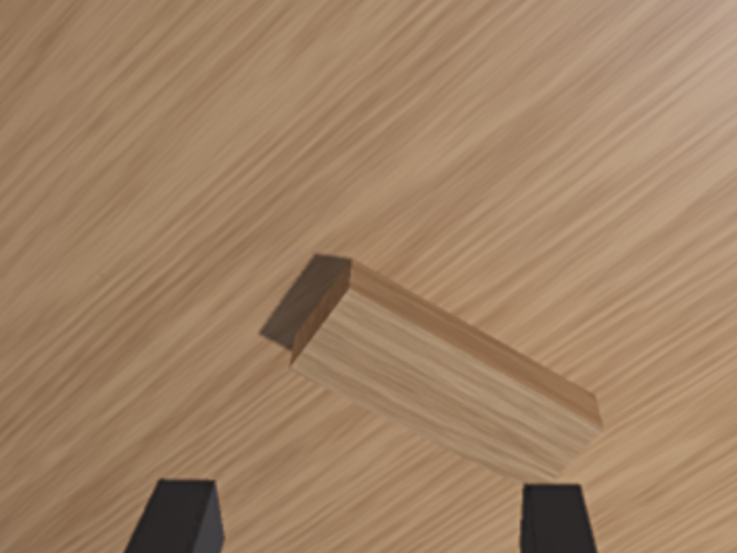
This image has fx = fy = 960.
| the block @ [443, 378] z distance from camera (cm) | 31.2 |
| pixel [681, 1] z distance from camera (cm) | 26.4 |
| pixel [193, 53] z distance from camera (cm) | 27.8 |
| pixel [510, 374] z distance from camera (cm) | 31.3 |
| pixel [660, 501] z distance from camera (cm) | 36.3 |
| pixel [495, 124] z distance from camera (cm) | 28.5 |
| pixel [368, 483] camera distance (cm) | 36.2 |
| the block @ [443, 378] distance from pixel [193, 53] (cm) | 12.6 |
